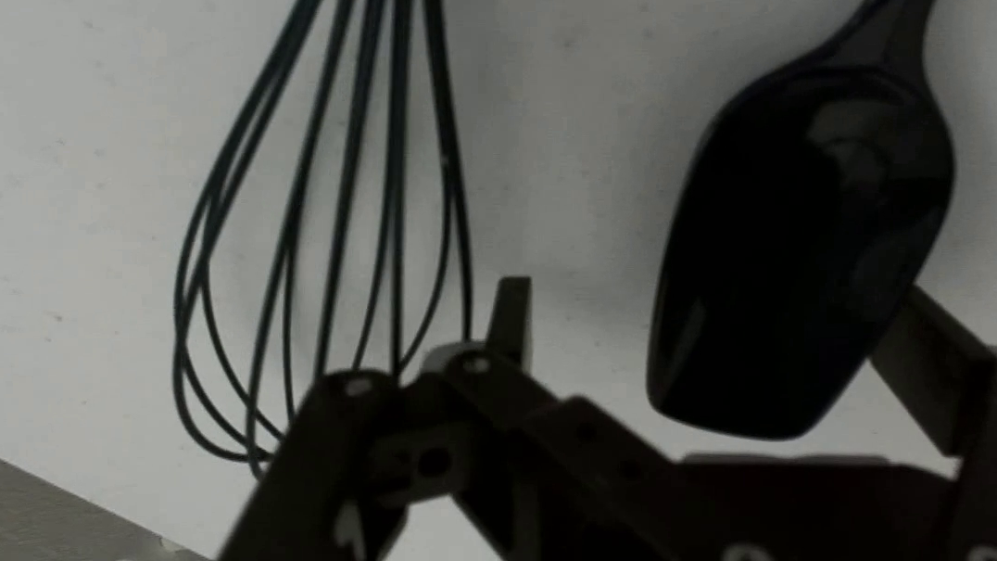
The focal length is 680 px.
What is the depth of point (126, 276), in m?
0.171
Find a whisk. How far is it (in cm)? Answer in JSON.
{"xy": [347, 182], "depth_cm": 15.1}
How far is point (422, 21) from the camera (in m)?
0.132
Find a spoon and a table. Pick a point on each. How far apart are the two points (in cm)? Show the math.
Spoon: at (804, 255), depth ≈ 13.6 cm
Table: at (564, 107), depth ≈ 14.1 cm
Difference in the image plane ≈ 5.7 cm
Depth difference = 14.1 − 13.6 = 0.5 cm
Straight-line distance = √(difference in the image plane² + depth difference²) = √(5.7² + 0.5²) = 5.7 cm
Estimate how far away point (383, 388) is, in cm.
11.4
